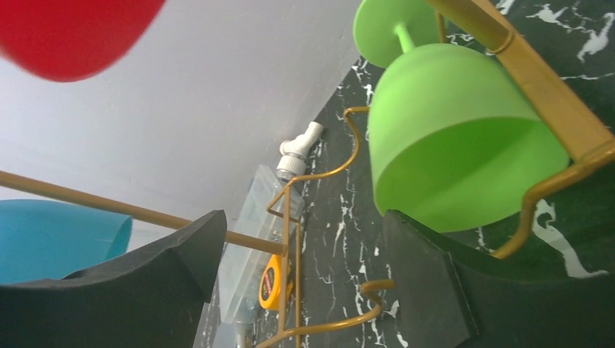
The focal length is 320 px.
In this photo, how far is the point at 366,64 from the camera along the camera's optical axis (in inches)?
14.72

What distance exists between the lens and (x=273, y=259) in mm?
396

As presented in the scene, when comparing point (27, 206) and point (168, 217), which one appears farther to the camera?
point (168, 217)

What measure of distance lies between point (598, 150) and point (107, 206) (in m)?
0.273

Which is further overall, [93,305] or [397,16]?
[397,16]

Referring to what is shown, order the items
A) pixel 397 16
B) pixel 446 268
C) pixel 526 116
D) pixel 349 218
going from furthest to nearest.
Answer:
1. pixel 349 218
2. pixel 397 16
3. pixel 526 116
4. pixel 446 268

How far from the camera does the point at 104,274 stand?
73 mm

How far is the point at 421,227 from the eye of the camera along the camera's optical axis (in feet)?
0.364

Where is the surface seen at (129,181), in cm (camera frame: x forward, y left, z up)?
(59.2, 33.9, -0.8)

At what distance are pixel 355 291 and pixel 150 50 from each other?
0.381 metres

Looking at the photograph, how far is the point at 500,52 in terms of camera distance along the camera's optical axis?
0.458ft

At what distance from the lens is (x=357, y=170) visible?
1.037ft

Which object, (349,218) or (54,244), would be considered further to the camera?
(349,218)

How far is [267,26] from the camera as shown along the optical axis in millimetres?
379

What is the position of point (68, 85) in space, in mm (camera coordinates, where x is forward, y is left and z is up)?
(440, 339, 130)

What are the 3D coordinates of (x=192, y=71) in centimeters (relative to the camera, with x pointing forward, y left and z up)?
(42.4, 15.7, 14.3)

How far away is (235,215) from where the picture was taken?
67.3cm

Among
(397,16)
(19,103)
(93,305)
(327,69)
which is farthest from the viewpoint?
(19,103)

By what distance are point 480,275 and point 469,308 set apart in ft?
0.036

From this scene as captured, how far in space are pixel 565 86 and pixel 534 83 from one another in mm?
11

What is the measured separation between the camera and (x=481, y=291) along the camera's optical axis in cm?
6.8

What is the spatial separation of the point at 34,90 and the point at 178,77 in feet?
0.704

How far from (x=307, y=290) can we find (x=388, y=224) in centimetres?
22.2
